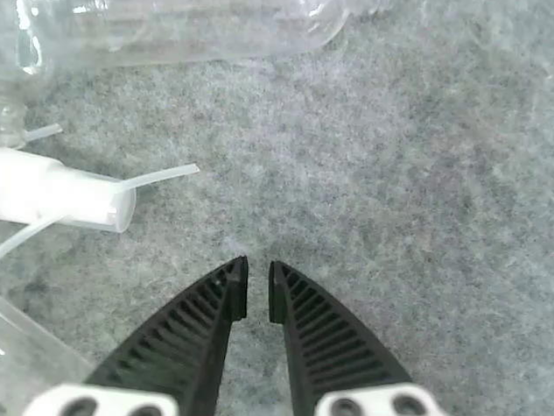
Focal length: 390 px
Could you estimate how far pixel (x=92, y=245) is from the camera? It's about 14.0 centimeters away.
Pixel (x=107, y=52) is how far from pixel (x=429, y=164)? About 12.6 centimeters, straight-line.
Estimate how far from the lens pixel (x=107, y=52) is. The camera is 14.8 centimeters from pixel (x=107, y=52).
I'd like the distance from the camera to pixel (x=319, y=113). Its depth is about 14.7 centimeters.
Guess how far pixel (x=45, y=51) is from the lens. 14.8 centimeters or so.
